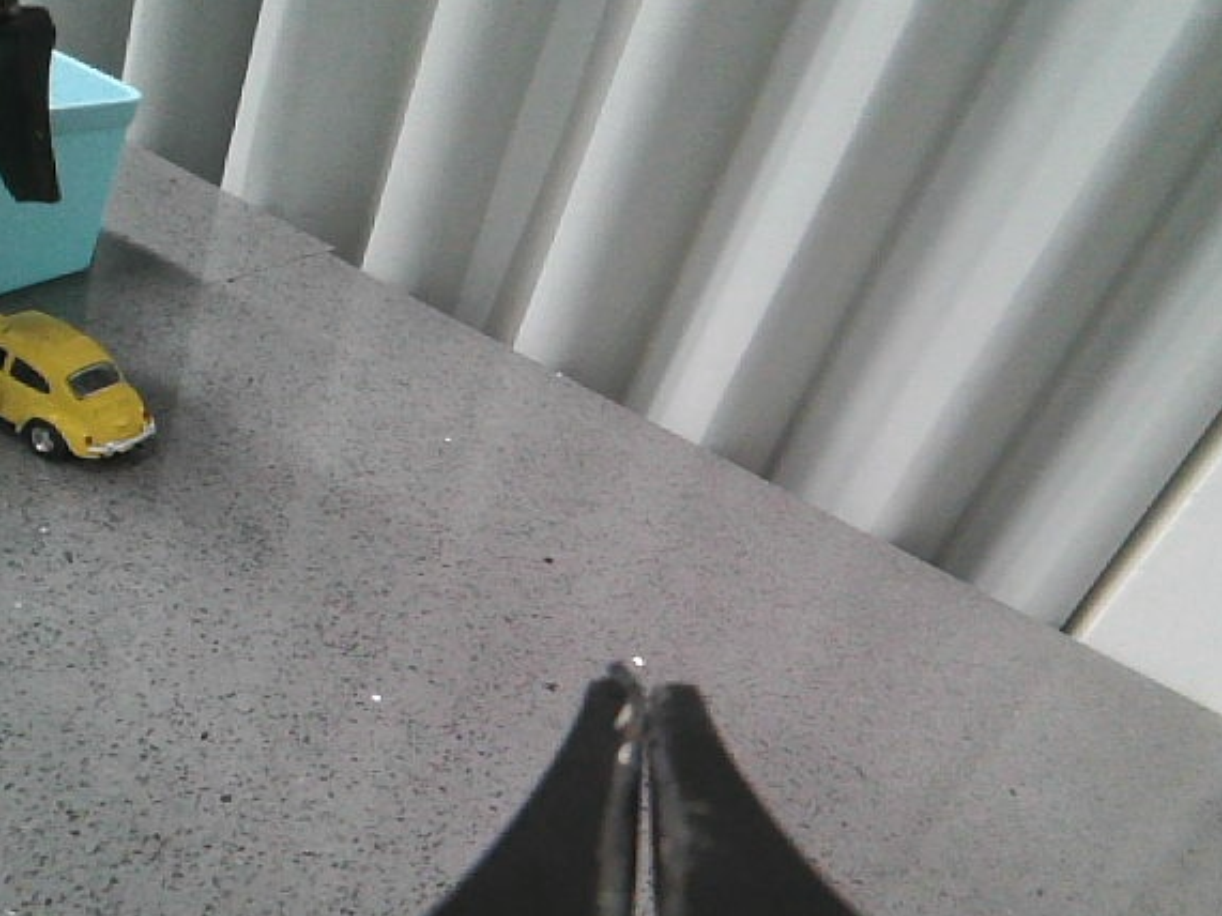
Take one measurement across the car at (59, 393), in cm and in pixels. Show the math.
Physical size ≈ 6.0 cm
Edges: (59, 319), (59, 456)
Apparent size = 456 − 319 = 137 px
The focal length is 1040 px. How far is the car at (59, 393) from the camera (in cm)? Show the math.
Distance from the camera = focal length × physical size ÷ apparent size = 1040 × 6.0 ÷ 137 = 45.5 cm
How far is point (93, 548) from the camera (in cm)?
41.0
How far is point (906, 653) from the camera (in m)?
0.583
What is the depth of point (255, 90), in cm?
72.0
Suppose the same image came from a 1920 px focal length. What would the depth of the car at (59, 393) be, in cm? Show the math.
Distance from the camera = focal length × physical size ÷ apparent size = 1920 × 6.0 ÷ 137 = 84.1 cm
